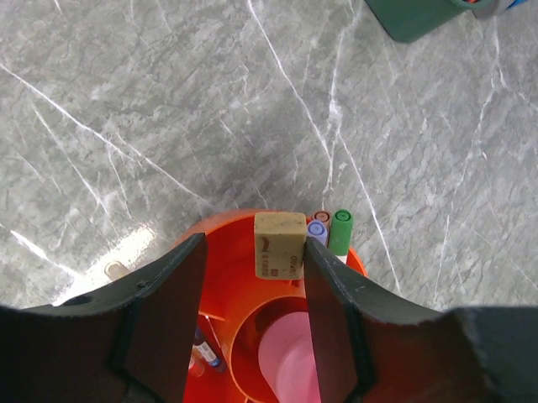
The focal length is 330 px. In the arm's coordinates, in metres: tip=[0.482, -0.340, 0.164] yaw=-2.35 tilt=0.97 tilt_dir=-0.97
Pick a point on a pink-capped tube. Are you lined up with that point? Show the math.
Pink-capped tube: pixel (286, 361)
Spot straight below the gripper: (254, 242)
Error right in the picture ~ 0.014 m
Error up in the picture ~ -0.052 m
Picture right, in the arm's axes = (cos(yaw), sin(yaw)) = (cos(-2.35), sin(-2.35)) = (-0.703, -0.711)
Picture up, in the arm's axes = (-sin(yaw), cos(yaw)) = (0.711, -0.703)
Move = error right * picture right + error up * picture up = 0.014 * (-0.703, -0.711) + (-0.052) * (0.711, -0.703) = (-0.047, 0.027) m
Goal = tip + move = (0.482, -0.340) + (-0.047, 0.027) = (0.435, -0.313) m
Distance to move = sqrt((-0.047)**2 + 0.027**2) = 0.054 m
Lined up (within 0.02 m)? 0.054 >= 0.02, so no
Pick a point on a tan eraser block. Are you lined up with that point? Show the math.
Tan eraser block: pixel (279, 245)
Spot straight below the gripper: (254, 242)
Error right in the picture ~ 0.008 m
Error up in the picture ~ 0.000 m
Picture right, in the arm's axes = (cos(yaw), sin(yaw)) = (cos(-2.35), sin(-2.35)) = (-0.703, -0.711)
Picture up, in the arm's axes = (-sin(yaw), cos(yaw)) = (0.711, -0.703)
Move = error right * picture right + error up * picture up = 0.008 * (-0.703, -0.711) + 0.000 * (0.711, -0.703) = (-0.006, -0.006) m
Goal = tip + move = (0.482, -0.340) + (-0.006, -0.006) = (0.476, -0.346) m
Distance to move = sqrt((-0.006)**2 + (-0.006)**2) = 0.008 m
Lined up (within 0.02 m)? 0.008 < 0.02, so yes
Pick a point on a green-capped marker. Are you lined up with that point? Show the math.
Green-capped marker: pixel (341, 228)
Spot straight below the gripper: (254, 242)
Error right in the picture ~ 0.058 m
Error up in the picture ~ 0.007 m
Picture right, in the arm's axes = (cos(yaw), sin(yaw)) = (cos(-2.35), sin(-2.35)) = (-0.703, -0.711)
Picture up, in the arm's axes = (-sin(yaw), cos(yaw)) = (0.711, -0.703)
Move = error right * picture right + error up * picture up = 0.058 * (-0.703, -0.711) + 0.007 * (0.711, -0.703) = (-0.036, -0.046) m
Goal = tip + move = (0.482, -0.340) + (-0.036, -0.046) = (0.446, -0.386) m
Distance to move = sqrt((-0.036)**2 + (-0.046)**2) = 0.058 m
Lined up (within 0.02 m)? 0.058 >= 0.02, so no
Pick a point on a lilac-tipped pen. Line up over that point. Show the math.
Lilac-tipped pen: pixel (317, 228)
Spot straight below the gripper: (254, 242)
Error right in the picture ~ 0.040 m
Error up in the picture ~ 0.006 m
Picture right, in the arm's axes = (cos(yaw), sin(yaw)) = (cos(-2.35), sin(-2.35)) = (-0.703, -0.711)
Picture up, in the arm's axes = (-sin(yaw), cos(yaw)) = (0.711, -0.703)
Move = error right * picture right + error up * picture up = 0.040 * (-0.703, -0.711) + 0.006 * (0.711, -0.703) = (-0.024, -0.033) m
Goal = tip + move = (0.482, -0.340) + (-0.024, -0.033) = (0.458, -0.373) m
Distance to move = sqrt((-0.024)**2 + (-0.033)**2) = 0.041 m
Lined up before the move (within 0.02 m)? 0.041 >= 0.02, so no
